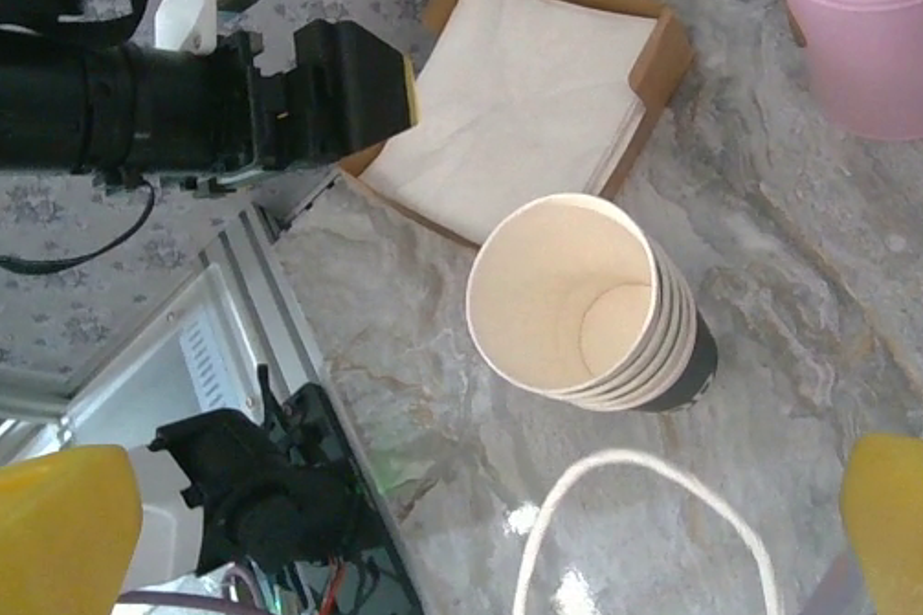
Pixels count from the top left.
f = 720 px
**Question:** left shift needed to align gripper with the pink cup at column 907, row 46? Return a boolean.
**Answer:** false

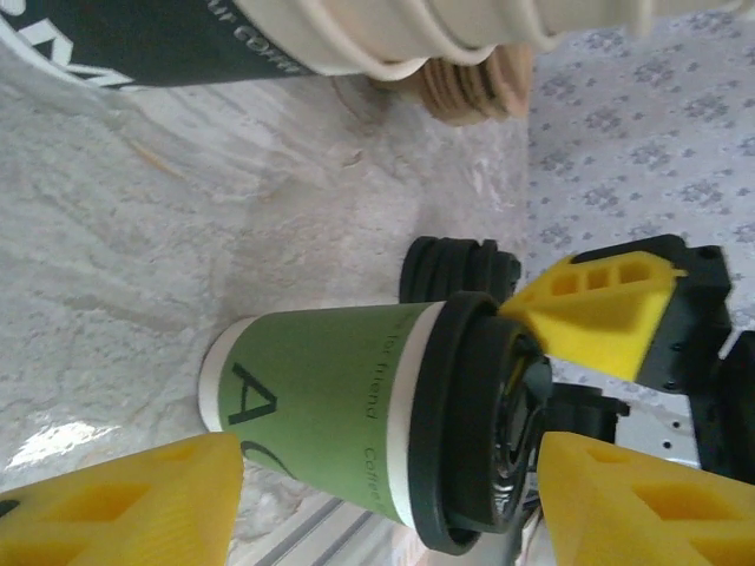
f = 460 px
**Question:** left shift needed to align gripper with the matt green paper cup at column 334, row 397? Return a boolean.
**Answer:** true

